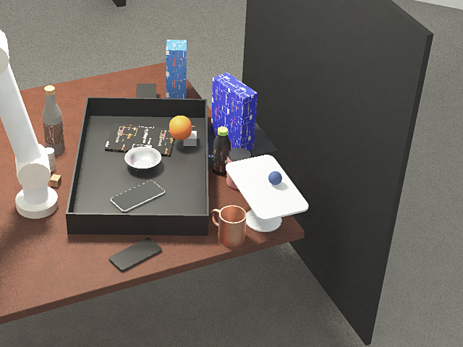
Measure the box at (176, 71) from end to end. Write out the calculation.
True size ≈ 20.1 cm
Endpoints: (176, 40), (176, 97)
Size in the image = 97 − 40 = 57 px
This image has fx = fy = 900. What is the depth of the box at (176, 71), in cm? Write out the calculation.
Depth = focal length × true size / size in the image = 900 × 20.1 / 57 = 317.4 cm
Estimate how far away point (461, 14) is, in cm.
506.2
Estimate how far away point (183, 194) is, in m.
2.720
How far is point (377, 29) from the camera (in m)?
2.569
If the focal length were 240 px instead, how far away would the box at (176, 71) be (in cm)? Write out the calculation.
Depth = focal length × true size / size in the image = 240 × 20.1 / 57 = 84.6 cm
